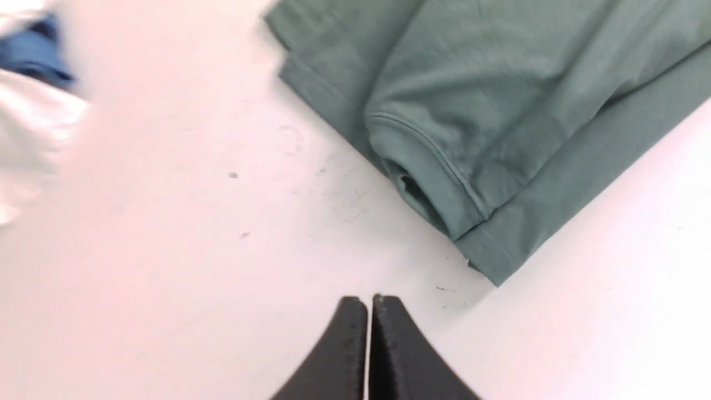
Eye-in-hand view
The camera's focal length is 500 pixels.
(1) distance from camera to pixel [233, 315]? Give it in mm.
Solution: 386 millimeters
(2) Pixel [619, 149] is how far from pixel [168, 158]? Give it in mm.
Solution: 324 millimeters
(3) Estimate depth: pixel [490, 158]. Give it in mm.
Solution: 327 millimeters
(4) Pixel [168, 158] or pixel [619, 149]: which one is nearer the camera?
Solution: pixel [619, 149]
